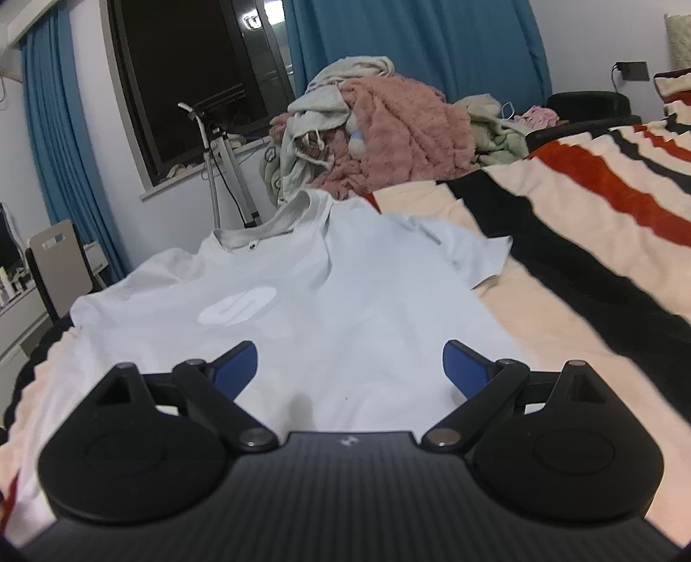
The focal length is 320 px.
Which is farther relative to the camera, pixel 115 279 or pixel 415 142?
pixel 115 279

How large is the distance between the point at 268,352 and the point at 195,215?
1.57m

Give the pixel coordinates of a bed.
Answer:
(562, 302)

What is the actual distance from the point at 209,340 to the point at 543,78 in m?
2.04

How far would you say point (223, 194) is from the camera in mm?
1397

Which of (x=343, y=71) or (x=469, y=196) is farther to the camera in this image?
(x=343, y=71)

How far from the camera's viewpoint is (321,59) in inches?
51.51

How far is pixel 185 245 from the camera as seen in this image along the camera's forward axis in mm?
1623

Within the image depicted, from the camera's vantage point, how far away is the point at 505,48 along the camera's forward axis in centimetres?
131.4

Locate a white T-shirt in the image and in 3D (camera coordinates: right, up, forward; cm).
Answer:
(346, 302), at (-0.5, -3.3, 30.3)

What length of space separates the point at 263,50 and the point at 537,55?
1562mm

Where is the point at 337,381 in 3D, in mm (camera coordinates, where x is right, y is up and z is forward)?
(-9, -79, 214)

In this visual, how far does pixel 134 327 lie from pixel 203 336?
0.533ft

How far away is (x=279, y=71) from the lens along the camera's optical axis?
4.820 feet

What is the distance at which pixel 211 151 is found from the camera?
4.109 feet

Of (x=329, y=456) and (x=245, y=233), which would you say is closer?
(x=329, y=456)

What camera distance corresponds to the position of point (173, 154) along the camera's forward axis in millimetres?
1550

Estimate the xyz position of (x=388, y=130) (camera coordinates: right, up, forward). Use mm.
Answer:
(115, 427, 929)

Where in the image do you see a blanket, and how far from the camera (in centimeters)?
[605, 181], 35.2 centimeters

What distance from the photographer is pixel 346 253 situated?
379 millimetres
